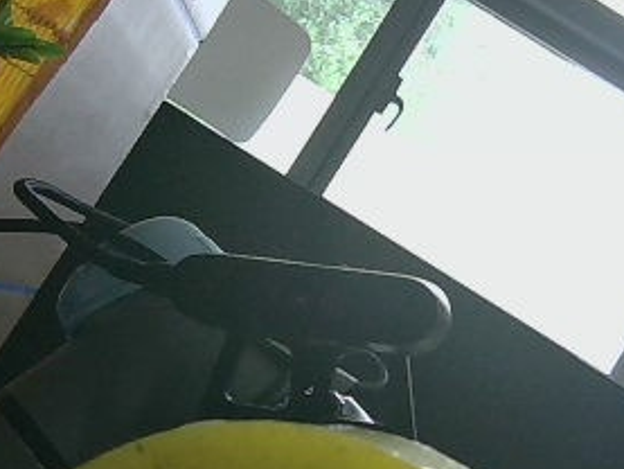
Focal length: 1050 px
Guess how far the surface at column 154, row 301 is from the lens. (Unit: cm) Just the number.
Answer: 40.0
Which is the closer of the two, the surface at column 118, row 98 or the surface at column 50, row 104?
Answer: surface at column 50, row 104
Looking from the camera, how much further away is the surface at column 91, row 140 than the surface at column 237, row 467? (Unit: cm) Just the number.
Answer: 107.9
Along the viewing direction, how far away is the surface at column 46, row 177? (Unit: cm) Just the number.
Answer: 118.7
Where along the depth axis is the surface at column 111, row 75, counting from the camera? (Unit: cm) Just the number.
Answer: 119.2
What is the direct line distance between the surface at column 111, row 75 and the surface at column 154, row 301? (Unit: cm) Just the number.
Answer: 83.4
